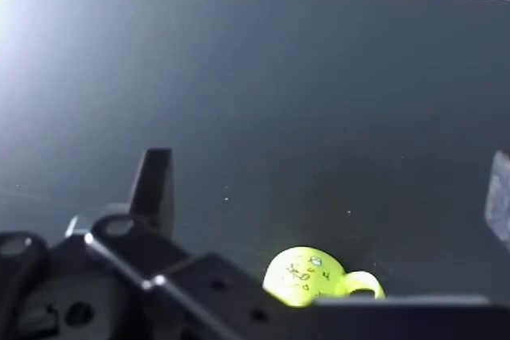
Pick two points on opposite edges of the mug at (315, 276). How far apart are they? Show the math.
Physical size: about 10.2 cm
Endpoints: (265, 276), (374, 276)
Size in the image = 374 - 265 = 109 px
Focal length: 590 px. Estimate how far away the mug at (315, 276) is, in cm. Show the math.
Distance from the camera = focal length * physical size / size in the image = 590 * 10.2 / 109 = 55.2 cm
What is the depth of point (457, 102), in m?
0.515
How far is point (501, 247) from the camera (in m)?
0.547
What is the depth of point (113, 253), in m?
0.107
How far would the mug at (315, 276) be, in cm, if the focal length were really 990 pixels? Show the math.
Distance from the camera = focal length * physical size / size in the image = 990 * 10.2 / 109 = 92.6 cm
